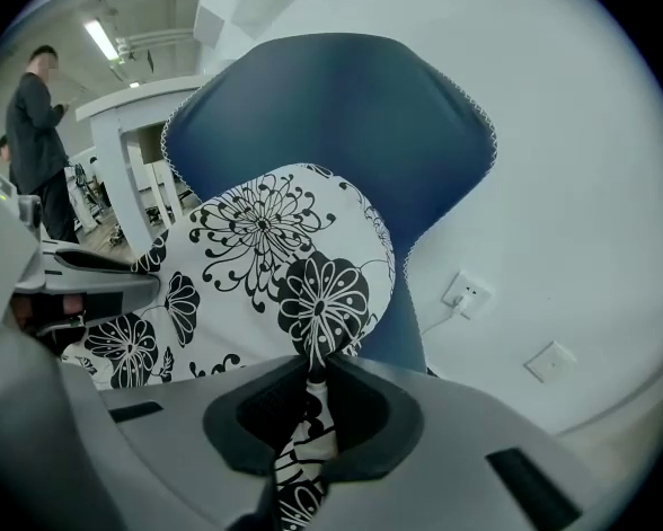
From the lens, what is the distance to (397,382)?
0.06 meters

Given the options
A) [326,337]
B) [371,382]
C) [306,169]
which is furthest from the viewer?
[306,169]

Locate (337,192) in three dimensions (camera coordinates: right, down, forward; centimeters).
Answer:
(0.6, -6.6, 14.6)

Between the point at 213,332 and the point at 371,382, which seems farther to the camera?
the point at 213,332

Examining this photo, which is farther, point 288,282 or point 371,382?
point 288,282

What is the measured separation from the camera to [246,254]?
0.14 metres

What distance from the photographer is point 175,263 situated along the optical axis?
0.12 meters

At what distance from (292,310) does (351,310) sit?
0.04 metres

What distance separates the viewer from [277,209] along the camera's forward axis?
139 mm

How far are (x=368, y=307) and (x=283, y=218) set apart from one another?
99mm

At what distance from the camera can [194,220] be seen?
12.5 centimetres

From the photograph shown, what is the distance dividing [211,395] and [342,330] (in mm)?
80

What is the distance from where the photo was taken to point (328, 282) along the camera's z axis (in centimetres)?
11.6

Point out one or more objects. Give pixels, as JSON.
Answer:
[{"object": "blue chair", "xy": [401, 120]}]

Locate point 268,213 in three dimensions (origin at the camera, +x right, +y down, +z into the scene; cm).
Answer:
(-5.4, -4.5, 13.9)

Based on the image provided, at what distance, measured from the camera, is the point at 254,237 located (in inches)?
5.39

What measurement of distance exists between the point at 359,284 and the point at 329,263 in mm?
26

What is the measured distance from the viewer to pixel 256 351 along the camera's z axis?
11.6cm
